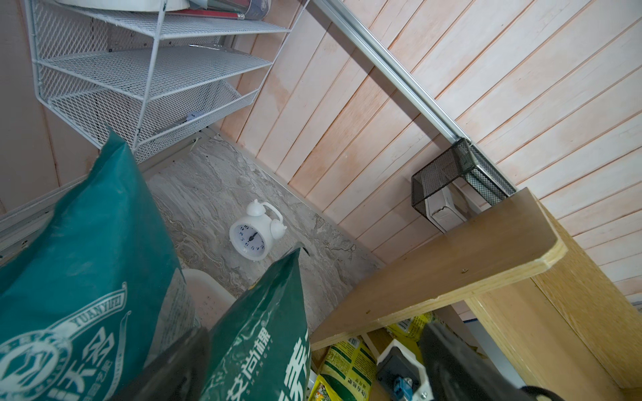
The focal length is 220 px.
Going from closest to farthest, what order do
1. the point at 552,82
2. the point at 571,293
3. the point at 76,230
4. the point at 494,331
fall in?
the point at 76,230, the point at 494,331, the point at 571,293, the point at 552,82

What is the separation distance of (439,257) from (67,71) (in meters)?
0.500

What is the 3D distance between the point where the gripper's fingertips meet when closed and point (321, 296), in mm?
435

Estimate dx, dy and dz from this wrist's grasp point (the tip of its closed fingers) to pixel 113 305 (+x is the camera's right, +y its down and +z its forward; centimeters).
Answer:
(-10.3, -0.2, 1.9)

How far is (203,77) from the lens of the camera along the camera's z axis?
0.297 m

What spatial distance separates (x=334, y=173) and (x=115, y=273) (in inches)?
20.98

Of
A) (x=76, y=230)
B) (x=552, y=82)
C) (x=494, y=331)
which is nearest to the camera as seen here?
(x=76, y=230)

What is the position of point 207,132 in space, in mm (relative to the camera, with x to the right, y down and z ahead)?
(-280, -173, 582)

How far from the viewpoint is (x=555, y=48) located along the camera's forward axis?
394mm

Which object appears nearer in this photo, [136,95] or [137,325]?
[137,325]

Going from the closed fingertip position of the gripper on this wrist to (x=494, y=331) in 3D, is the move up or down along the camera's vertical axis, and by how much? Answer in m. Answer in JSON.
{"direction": "down", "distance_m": 0.063}

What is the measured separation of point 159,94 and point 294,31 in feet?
1.167

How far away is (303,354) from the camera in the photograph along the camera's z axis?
0.179 m

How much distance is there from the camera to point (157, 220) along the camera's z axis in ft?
0.525

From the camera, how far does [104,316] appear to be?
4.34 inches

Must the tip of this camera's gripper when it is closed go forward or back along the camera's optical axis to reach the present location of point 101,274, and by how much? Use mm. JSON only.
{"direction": "forward", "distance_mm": 18}

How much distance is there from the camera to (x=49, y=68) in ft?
0.802

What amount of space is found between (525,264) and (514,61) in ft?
1.365

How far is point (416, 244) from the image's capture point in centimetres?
66.5

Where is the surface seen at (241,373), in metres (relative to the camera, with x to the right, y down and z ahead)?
(-0.043, 0.090, 0.128)

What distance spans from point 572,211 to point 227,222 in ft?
2.594

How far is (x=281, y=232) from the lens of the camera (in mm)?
422

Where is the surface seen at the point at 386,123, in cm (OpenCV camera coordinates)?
(16.3, -17.6, 52.1)

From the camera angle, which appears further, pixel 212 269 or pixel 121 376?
pixel 212 269

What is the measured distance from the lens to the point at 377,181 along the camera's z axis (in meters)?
0.598

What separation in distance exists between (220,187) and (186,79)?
263 mm

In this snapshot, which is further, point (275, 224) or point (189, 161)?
point (189, 161)
